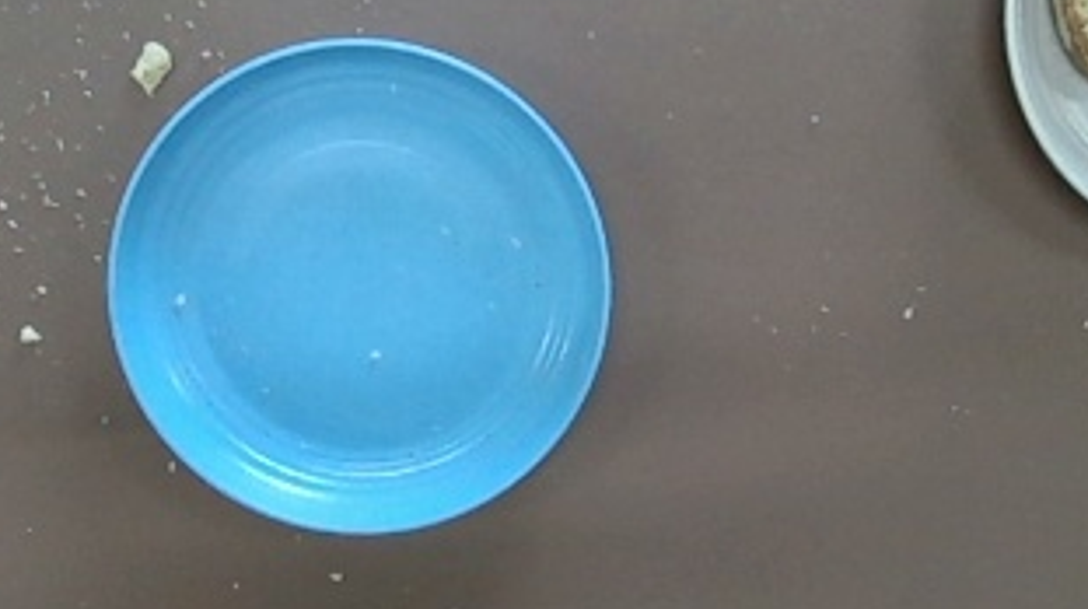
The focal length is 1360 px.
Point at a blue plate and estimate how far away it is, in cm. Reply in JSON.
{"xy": [362, 281], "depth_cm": 55.4}
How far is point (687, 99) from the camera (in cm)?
54.7
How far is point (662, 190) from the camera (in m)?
0.554
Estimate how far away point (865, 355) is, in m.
0.567
